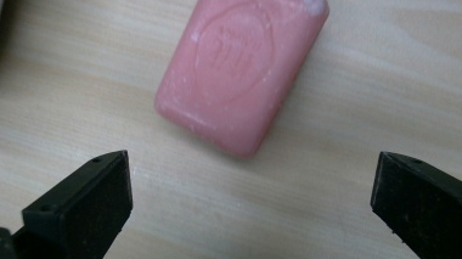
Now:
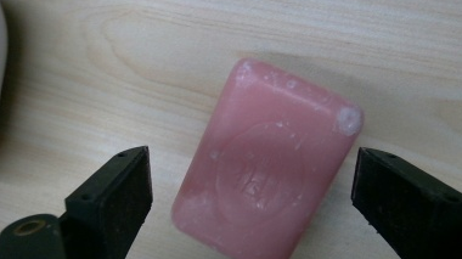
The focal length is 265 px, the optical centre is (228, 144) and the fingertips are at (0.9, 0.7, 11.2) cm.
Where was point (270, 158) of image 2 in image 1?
[244, 37]
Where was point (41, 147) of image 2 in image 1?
[38, 62]
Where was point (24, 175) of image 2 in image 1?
[20, 90]
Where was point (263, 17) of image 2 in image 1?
out of view
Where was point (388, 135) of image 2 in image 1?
[352, 42]
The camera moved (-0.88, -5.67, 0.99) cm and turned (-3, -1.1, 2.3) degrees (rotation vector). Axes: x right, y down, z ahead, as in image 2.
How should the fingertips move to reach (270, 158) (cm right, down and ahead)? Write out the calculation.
In image 1: (244, 37)
Lens distortion: small
Without the rotation = (244, 37) rotated by (3, 1.1, -2.3) degrees = (245, 20)
Parallax in y = 20 − 158 = -138 px
Pixels from centre = 20 − 144 = -124 px
Depth = (focal length × move down − pixels from centre × move ahead) / parallax = (265 × (-5.67) − (-124) × 0.99) / (-138) = (-1502.55 − (-122.76)) / (-138) = -1379.79 / (-138) = 10.0 cm
Right of the camera = (x − centre x) × depth / focal length = (270 − 228) × 10.0 / 265 = 1.6 cm
Down from the camera = (y − centre y) × depth / focal length = (158 − 144) × 10.0 / 265 = 0.5 cm
From the fingertips = (right, down, depth) − fingertips = (1.6, 0.5, 10.0) − (0.9, 0.7, 11.2) = (0.7, -0.2, -1.2) cm
Would the fingertips close on that exact spot? yes
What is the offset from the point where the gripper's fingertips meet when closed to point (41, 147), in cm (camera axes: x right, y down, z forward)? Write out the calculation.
In image 1: (38, 62)
Lens distortion: small
Without the rotation = (38, 62) rotated by (3, 1.1, -2.3) degrees = (39, 55)
Parallax in y = 55 − 147 = -92 px
Pixels from centre = 55 − 144 = -89 px
Depth = (focal length × move down − pixels from centre × move ahead) / parallax = (265 × (-5.67) − (-89) × 0.99) / (-92) = (-1502.55 − (-88.11)) / (-92) = -1414.44 / (-92) = 15.4 cm
Right of the camera = (x − centre x) × depth / focal length = (41 − 228) × 15.4 / 265 = -10.9 cm
Down from the camera = (y − centre y) × depth / focal length = (147 − 144) × 15.4 / 265 = 0.2 cm
From the fingertips = (right, down, depth) − fingertips = (-10.9, 0.2, 15.4) − (0.9, 0.7, 11.2) = (-11.8, -0.5, 4.2) cm
Would the fingertips close on that exact spot? no
